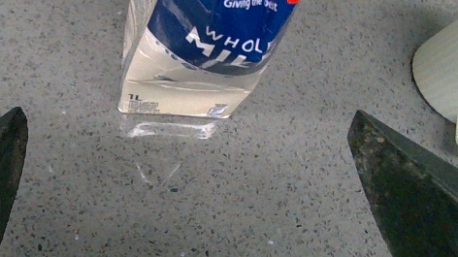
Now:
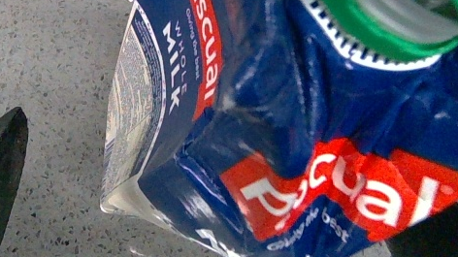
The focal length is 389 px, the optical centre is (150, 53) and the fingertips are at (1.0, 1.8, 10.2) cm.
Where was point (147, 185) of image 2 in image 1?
[154, 19]
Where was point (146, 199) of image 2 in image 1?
[153, 38]
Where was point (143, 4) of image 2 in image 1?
out of view
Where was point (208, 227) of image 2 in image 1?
[192, 26]
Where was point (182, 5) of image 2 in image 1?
out of view
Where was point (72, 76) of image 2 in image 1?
[94, 10]
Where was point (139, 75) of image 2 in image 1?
out of view
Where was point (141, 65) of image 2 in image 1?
out of view
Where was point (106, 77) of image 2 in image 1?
[122, 11]
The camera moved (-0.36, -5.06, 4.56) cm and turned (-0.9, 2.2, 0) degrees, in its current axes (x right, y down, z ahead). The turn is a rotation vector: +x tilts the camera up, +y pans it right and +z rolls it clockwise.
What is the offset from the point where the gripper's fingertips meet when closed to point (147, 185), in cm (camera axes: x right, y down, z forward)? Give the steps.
In image 1: (154, 19)
Lens distortion: small
Corrected for the turn = (154, 19) rotated by (0.9, -2.2, 0) degrees = (139, 13)
Disparity in y = 13 − 185 = -172 px
Pixels from centre = 13 − 53 = -40 px
Depth = (focal length × move down − pixels from centre × move ahead) / disparity = (389 × (-5.06) − (-40) × 4.56) / (-172) = (-1968.34 − (-182.4)) / (-172) = -1785.94 / (-172) = 10.4 cm
Right of the camera = (x − centre x) × depth / focal length = (147 − 150) × 10.4 / 389 = -0.1 cm
Down from the camera = (y − centre y) × depth / focal length = (185 − 53) × 10.4 / 389 = 3.5 cm
From the fingertips = (right, down, depth) − fingertips = (-0.1, 3.5, 10.4) − (1.0, 1.8, 10.2) = (-1.1, 1.7, 0.2) cm
Between the fingers? maybe
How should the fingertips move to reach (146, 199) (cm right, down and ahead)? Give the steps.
In image 1: (153, 38)
Lens distortion: small
Corrected for the turn = (153, 38) rotated by (0.9, -2.2, 0) degrees = (138, 32)
Disparity in y = 32 − 199 = -167 px
Pixels from centre = 32 − 53 = -21 px
Depth = (focal length × move down − pixels from centre × move ahead) / disparity = (389 × (-5.06) − (-21) × 4.56) / (-167) = (-1968.34 − (-95.76)) / (-167) = -1872.58 / (-167) = 11.2 cm
Right of the camera = (x − centre x) × depth / focal length = (146 − 150) × 11.2 / 389 = -0.1 cm
Down from the camera = (y − centre y) × depth / focal length = (199 − 53) × 11.2 / 389 = 4.2 cm
From the fingertips = (right, down, depth) − fingertips = (-0.1, 4.2, 11.2) − (1.0, 1.8, 10.2) = (-1.1, 2.4, 1.0) cm
Between the fingers? no
